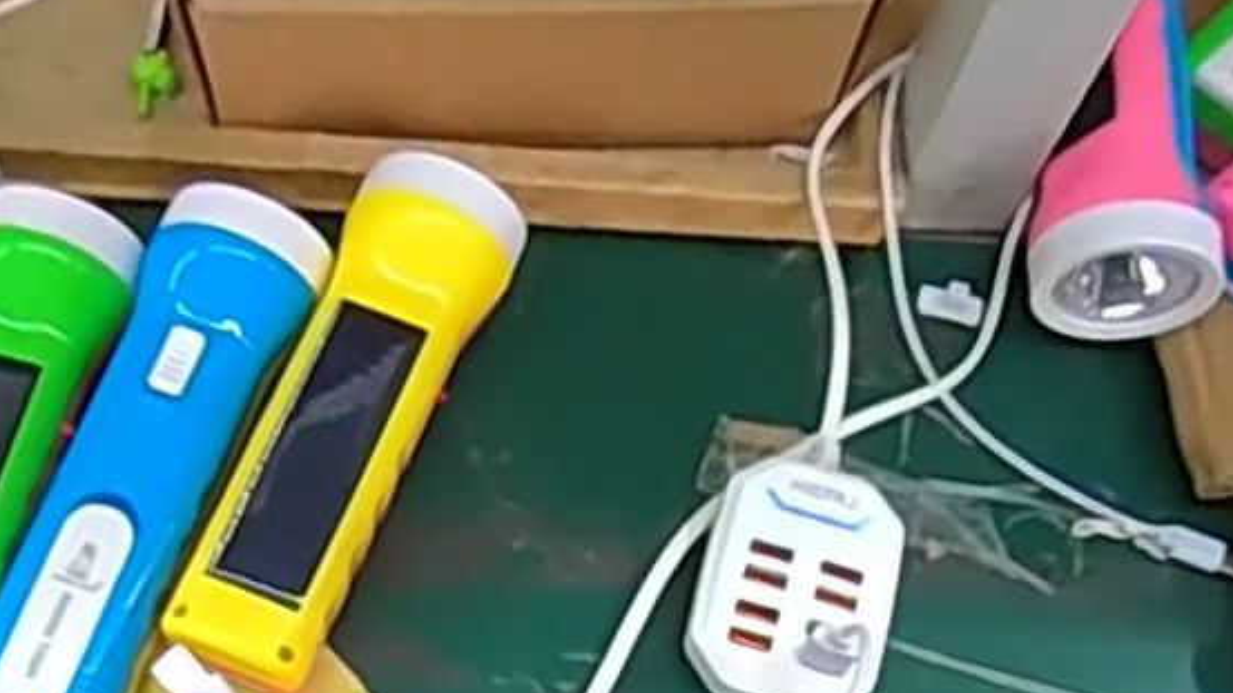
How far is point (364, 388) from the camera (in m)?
0.43
